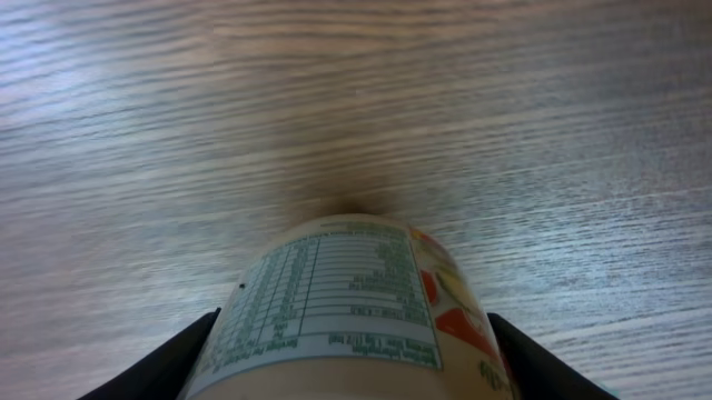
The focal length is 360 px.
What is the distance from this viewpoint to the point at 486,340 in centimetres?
7.1

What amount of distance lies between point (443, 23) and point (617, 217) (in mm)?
93

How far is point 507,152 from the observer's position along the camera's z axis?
118 mm

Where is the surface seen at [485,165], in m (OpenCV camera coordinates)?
(0.044, -0.011, 0.119)

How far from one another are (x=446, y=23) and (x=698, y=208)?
114mm

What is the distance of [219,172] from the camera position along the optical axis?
0.116 metres

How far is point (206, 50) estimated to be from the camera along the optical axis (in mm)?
103

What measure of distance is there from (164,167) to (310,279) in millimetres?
71

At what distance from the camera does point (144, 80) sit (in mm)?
105

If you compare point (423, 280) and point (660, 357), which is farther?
point (660, 357)

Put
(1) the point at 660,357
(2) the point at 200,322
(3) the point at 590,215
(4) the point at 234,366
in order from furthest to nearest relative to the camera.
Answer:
(1) the point at 660,357
(3) the point at 590,215
(2) the point at 200,322
(4) the point at 234,366

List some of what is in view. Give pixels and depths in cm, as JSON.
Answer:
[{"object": "round tub", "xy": [354, 300], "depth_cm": 6.8}]

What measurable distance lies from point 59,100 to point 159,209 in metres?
0.042

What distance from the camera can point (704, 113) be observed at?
11.6cm

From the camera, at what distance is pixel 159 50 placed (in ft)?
0.336

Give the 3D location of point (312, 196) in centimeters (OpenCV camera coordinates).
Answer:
(-1.3, -0.1, 12.0)

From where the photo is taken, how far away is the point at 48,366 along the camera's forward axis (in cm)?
14.1

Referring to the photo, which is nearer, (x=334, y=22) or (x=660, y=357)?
(x=334, y=22)
